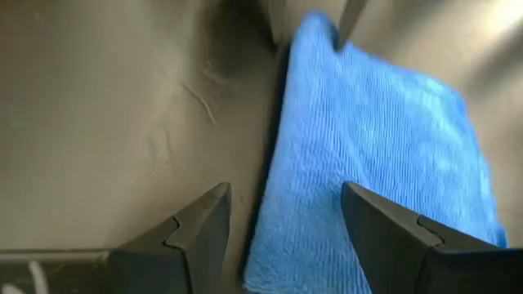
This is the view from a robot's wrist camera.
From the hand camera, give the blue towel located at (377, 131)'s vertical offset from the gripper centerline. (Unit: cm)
up 1.5 cm
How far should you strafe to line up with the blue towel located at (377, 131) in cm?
right 5.3 cm
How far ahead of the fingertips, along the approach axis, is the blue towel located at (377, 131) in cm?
4.4 cm
